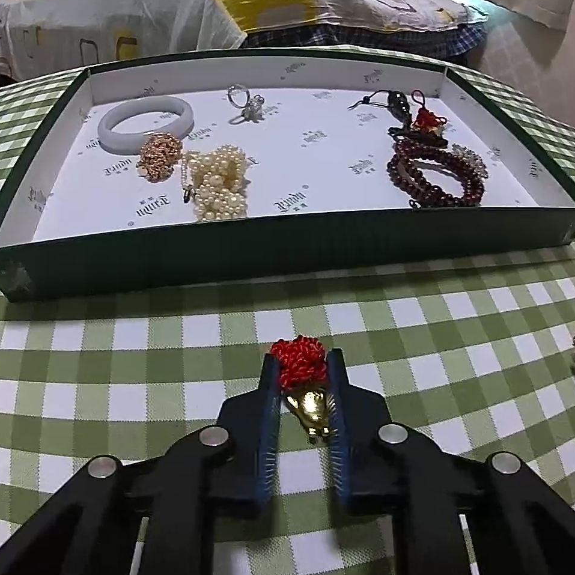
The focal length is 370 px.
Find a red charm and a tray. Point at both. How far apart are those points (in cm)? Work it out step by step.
Red charm: at (300, 357), depth ≈ 12.5 cm
Tray: at (74, 225), depth ≈ 16.3 cm
Gap in the image plane ≈ 13.0 cm
Depth gap = 16.3 - 12.5 = 3.8 cm
Distance = sqrt(gap in the image plane^2 + depth gap^2) = sqrt(13.0^2 + 3.8^2) = 13.5 cm
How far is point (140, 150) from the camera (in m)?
0.196
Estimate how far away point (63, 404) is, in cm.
10.9
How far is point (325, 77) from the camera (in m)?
0.290
